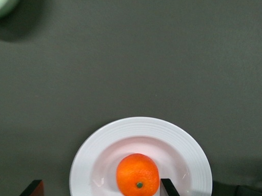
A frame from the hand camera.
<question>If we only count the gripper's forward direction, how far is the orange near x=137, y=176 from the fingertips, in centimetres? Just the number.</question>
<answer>10.7</answer>
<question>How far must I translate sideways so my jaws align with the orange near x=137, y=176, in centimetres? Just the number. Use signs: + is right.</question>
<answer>4.2</answer>
